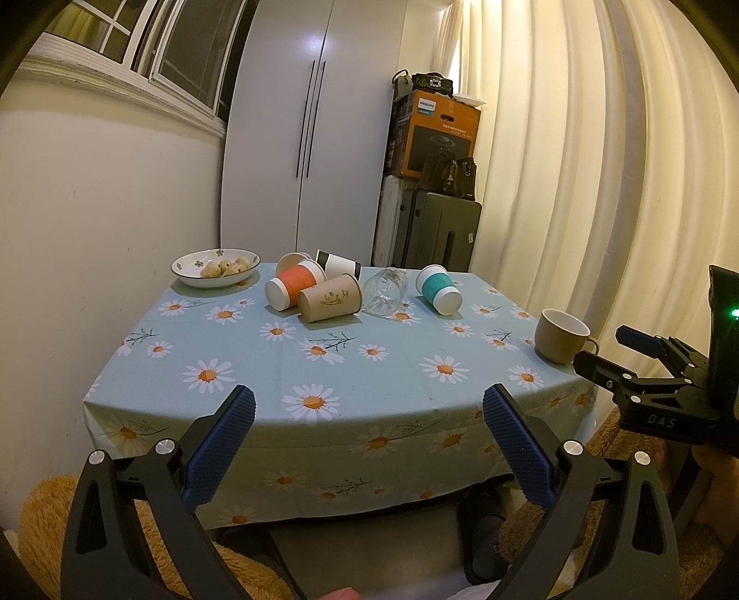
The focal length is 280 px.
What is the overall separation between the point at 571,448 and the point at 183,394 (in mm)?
340

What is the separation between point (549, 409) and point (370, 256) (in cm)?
167.7

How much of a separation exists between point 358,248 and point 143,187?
141.6 cm

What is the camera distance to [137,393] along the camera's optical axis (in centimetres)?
23.8

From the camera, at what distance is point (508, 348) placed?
1.493 feet

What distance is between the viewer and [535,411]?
0.364 meters

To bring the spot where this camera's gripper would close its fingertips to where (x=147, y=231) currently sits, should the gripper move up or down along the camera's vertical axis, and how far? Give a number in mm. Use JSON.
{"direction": "up", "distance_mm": 301}

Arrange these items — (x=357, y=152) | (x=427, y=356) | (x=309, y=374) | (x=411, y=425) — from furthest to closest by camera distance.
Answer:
(x=357, y=152)
(x=427, y=356)
(x=309, y=374)
(x=411, y=425)

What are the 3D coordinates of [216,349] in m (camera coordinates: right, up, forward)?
(-0.210, -0.056, 0.346)

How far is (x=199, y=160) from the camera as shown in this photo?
1121 millimetres

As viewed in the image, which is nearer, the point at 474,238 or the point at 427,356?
the point at 427,356

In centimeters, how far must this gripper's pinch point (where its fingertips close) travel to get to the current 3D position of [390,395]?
20.5

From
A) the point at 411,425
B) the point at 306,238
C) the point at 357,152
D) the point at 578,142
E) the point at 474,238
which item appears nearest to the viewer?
the point at 411,425

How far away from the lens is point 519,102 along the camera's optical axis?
1044 millimetres

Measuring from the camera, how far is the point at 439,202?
133.7 cm

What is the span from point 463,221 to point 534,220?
0.401 metres

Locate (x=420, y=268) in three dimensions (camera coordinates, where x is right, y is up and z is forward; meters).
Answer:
(0.268, 0.213, 1.504)

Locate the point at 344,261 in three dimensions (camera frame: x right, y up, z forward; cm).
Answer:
(-5.4, 9.7, 57.9)

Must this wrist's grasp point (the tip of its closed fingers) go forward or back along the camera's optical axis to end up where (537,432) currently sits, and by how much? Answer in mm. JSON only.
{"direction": "back", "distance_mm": 56}

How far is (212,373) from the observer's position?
303 mm

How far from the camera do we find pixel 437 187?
1.361 meters

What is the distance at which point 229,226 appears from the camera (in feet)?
5.295

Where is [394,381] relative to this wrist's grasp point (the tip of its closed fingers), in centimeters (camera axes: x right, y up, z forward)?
(3.0, -5.7, 21.8)

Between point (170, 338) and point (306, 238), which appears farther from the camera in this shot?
point (306, 238)

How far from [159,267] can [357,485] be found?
104.1 centimetres

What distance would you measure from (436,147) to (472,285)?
43.17 inches

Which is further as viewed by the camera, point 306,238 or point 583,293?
point 306,238
